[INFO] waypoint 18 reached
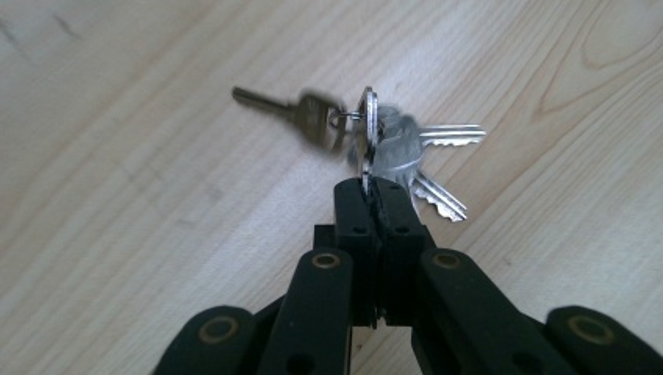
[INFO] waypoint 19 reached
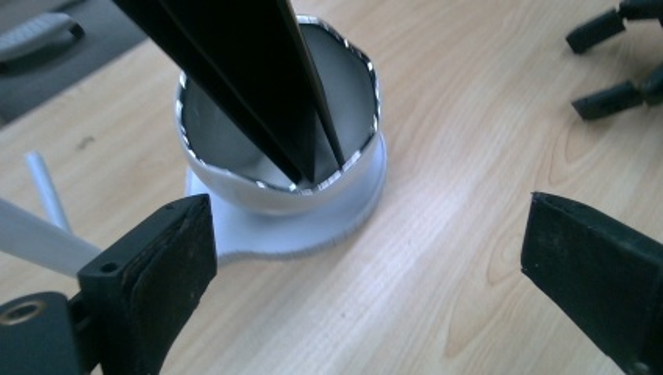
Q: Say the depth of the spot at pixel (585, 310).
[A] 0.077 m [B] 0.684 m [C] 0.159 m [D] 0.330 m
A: [A]
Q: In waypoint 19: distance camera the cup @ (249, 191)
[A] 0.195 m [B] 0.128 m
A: [A]
